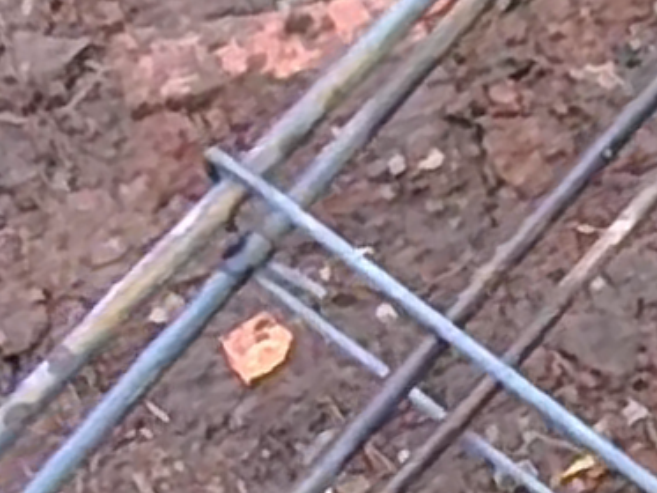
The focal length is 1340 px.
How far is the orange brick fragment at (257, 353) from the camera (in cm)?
66.2
